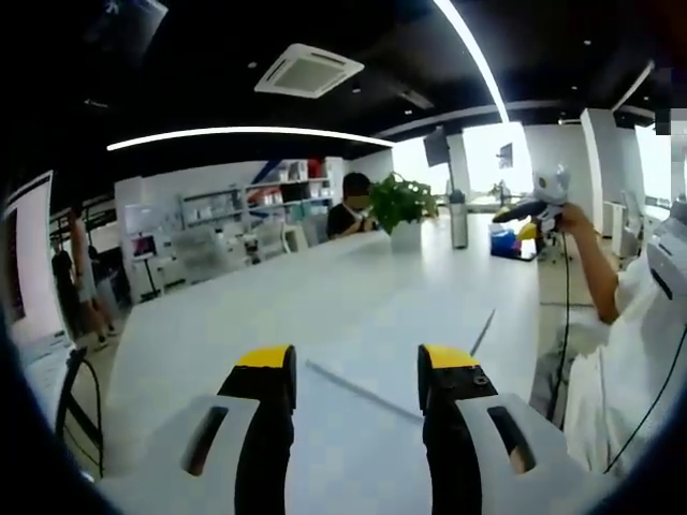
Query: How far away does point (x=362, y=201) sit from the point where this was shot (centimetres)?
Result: 187.8
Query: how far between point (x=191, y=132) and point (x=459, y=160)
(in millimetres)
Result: 5619
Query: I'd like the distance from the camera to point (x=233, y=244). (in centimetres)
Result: 258.5
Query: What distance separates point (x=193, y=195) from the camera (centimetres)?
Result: 396.9
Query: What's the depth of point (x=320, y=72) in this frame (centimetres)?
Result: 194.4
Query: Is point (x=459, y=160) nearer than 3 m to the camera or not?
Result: no
